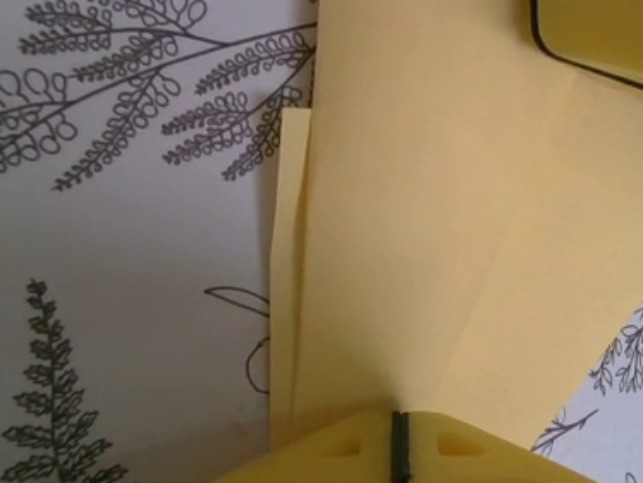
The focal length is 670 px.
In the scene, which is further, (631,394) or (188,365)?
(631,394)

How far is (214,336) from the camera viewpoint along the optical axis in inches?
3.37

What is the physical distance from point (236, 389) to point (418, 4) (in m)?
0.057

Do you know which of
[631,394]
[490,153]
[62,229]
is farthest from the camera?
[631,394]

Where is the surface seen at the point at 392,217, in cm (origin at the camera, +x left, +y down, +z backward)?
(-1.0, -0.3, -9.3)

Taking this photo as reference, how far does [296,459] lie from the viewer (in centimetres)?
7.8

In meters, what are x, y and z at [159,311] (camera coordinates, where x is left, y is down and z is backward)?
(0.019, 0.008, -0.082)

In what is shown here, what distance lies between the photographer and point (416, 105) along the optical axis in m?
0.092

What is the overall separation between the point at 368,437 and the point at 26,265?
0.044 m

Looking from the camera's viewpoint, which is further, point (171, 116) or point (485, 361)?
point (485, 361)

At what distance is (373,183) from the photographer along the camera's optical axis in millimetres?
91

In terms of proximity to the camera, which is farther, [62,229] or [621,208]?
[621,208]

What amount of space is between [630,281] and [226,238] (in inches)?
2.97

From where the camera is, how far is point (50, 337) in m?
0.078

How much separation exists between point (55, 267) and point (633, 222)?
9.4 cm

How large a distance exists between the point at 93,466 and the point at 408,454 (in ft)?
0.119

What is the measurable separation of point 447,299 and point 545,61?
41 mm

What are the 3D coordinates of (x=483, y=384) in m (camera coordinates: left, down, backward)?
(-0.026, 0.022, -0.105)

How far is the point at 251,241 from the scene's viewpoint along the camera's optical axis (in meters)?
0.086

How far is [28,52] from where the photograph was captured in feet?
0.242

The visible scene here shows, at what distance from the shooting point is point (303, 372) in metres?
0.090

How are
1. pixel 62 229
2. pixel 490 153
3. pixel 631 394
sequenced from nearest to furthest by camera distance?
pixel 62 229 → pixel 490 153 → pixel 631 394

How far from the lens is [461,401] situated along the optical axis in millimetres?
103
